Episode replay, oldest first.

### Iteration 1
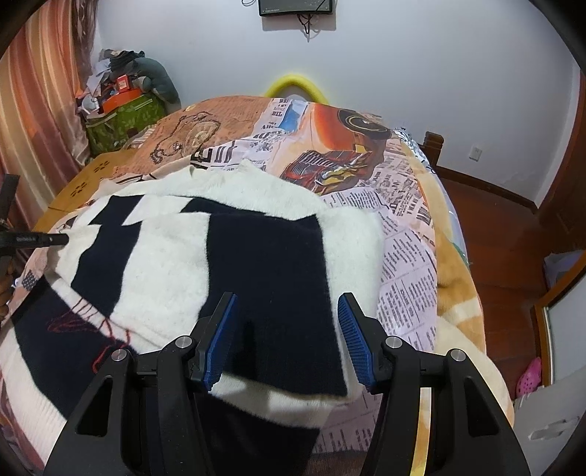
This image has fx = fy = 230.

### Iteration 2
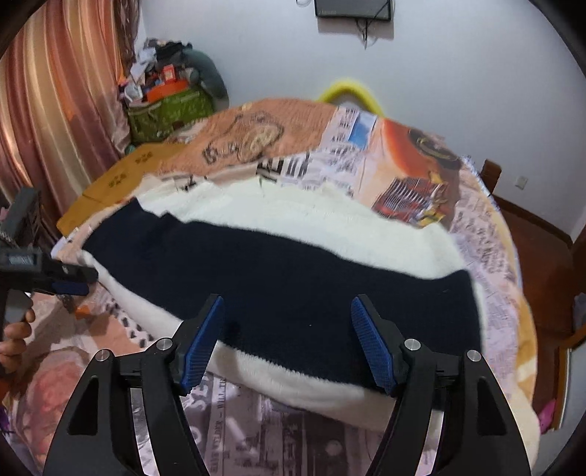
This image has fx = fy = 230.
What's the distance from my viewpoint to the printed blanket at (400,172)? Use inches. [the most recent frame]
15.9 inches, roughly.
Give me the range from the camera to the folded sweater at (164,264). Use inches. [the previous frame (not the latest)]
7.3 inches.
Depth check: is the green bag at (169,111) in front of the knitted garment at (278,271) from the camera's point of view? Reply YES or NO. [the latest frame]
NO.
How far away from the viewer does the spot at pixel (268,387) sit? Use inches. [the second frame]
Approximately 4.4 inches.
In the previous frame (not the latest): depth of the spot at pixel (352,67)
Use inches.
I'd estimate 38.8 inches.
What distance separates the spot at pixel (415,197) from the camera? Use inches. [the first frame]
Depth: 10.0 inches.
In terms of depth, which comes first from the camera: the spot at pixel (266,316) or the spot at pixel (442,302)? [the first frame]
The spot at pixel (266,316) is the nearer one.
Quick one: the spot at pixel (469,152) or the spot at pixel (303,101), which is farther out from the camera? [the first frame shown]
The more distant is the spot at pixel (469,152).
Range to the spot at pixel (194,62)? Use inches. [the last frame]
41.6 inches from the camera.
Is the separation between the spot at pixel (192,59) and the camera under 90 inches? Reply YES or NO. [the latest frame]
YES.
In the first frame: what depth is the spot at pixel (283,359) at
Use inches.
Around 5.0 inches.
